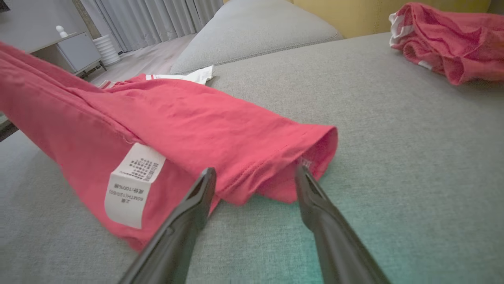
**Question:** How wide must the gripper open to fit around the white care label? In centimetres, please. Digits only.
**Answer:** 2.8

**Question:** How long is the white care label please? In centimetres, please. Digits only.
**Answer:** 5.9

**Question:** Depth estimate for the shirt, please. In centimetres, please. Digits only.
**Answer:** 18.8

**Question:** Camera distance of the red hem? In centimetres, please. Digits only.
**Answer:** 13.4

